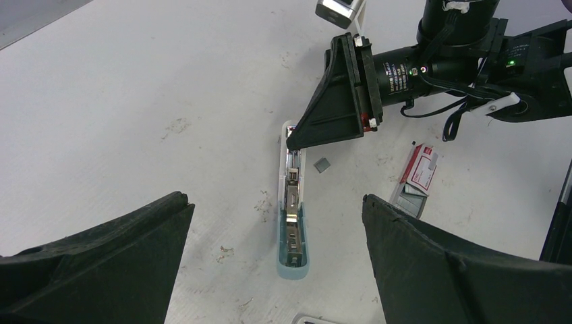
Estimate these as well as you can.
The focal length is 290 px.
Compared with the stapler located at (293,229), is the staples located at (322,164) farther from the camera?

yes

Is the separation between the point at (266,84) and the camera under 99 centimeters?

yes

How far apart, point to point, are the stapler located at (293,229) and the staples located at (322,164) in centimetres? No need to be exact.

12 centimeters

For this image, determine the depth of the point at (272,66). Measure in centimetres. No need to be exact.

42 centimeters

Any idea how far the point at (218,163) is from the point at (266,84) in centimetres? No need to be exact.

13 centimeters

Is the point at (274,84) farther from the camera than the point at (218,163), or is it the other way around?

the point at (274,84)

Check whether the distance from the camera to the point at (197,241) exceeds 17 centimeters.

yes

